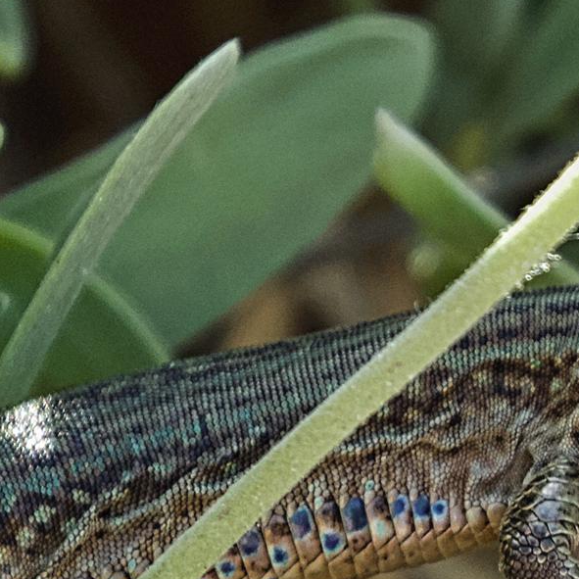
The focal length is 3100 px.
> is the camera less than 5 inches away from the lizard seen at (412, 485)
No.
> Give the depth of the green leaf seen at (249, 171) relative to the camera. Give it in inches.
7.2 inches or so.
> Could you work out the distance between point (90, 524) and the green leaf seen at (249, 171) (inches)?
Somewhere around 1.1 inches.
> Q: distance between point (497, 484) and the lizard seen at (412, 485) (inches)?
roughly 0.2 inches
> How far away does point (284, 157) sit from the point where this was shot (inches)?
Close to 7.2 inches.
